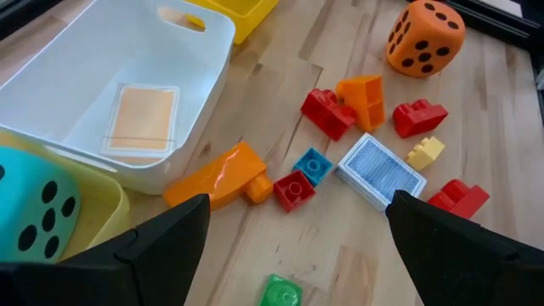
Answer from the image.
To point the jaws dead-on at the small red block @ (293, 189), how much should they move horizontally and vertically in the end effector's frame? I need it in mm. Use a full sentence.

It's 9 millimetres to the right and 76 millimetres down in the gripper's frame.

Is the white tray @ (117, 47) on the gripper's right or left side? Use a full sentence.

In this image, the white tray @ (117, 47) sits on the gripper's left.

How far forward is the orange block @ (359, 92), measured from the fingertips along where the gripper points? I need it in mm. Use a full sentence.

To be level with the orange block @ (359, 92), the gripper must still advance 244 millimetres.

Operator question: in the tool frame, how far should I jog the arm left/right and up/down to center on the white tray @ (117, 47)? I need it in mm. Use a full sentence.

The gripper should go 192 millimetres to the left and 66 millimetres up.

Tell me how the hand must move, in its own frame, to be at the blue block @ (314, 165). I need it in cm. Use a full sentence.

You'd move 3.3 centimetres to the right, 5.7 centimetres down and 18.3 centimetres forward.

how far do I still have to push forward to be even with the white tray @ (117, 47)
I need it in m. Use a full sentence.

The axial distance from the jaws to the white tray @ (117, 47) is 0.241 metres.

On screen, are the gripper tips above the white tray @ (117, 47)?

No.

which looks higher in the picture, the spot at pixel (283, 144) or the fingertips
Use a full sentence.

In the picture, the spot at pixel (283, 144) appears higher than the fingertips.

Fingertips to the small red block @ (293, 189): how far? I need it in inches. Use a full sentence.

The distance separating the small red block @ (293, 189) from the fingertips is 7.0 inches.

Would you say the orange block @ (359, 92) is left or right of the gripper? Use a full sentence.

To bring the tool in line with the orange block @ (359, 92), nudge it right.

